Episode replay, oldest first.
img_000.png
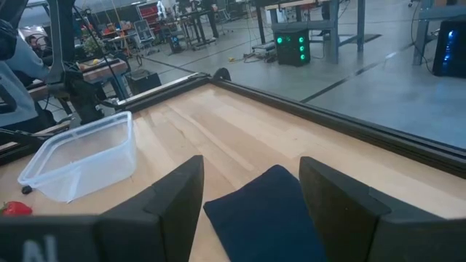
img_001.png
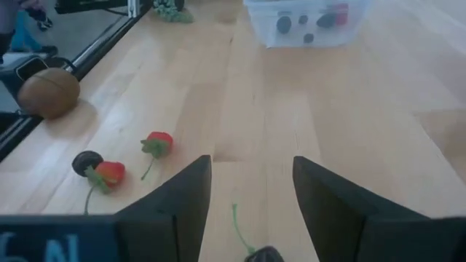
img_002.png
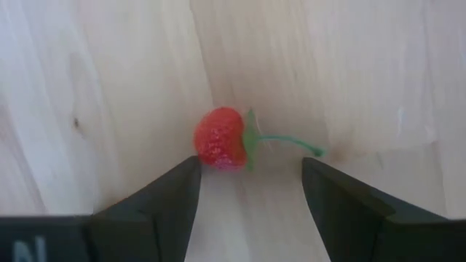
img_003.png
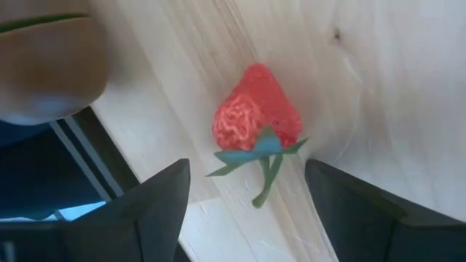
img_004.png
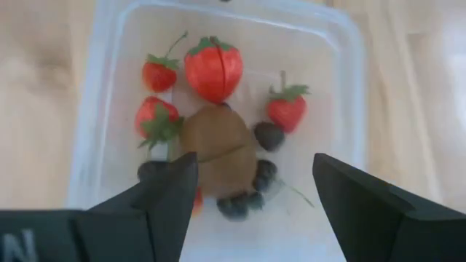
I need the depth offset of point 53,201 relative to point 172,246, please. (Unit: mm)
~97mm
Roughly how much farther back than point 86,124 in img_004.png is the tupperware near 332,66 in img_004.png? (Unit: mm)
~51mm
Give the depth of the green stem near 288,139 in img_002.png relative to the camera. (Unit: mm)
~107mm
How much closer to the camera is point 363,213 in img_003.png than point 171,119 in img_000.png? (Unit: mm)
505mm
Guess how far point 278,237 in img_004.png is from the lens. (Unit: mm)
~205mm
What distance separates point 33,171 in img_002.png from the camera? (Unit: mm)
~113mm
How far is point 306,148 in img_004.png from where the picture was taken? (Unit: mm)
~220mm
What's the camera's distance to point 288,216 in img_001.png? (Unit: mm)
~169mm
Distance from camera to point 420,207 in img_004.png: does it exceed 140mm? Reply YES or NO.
NO
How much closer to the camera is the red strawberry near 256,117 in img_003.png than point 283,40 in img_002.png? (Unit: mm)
25mm
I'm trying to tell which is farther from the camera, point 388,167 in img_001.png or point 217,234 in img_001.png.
point 388,167 in img_001.png
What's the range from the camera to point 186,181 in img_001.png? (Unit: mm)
~76mm
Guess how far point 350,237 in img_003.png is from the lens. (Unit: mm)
~77mm
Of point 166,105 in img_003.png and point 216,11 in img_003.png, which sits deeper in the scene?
point 166,105 in img_003.png
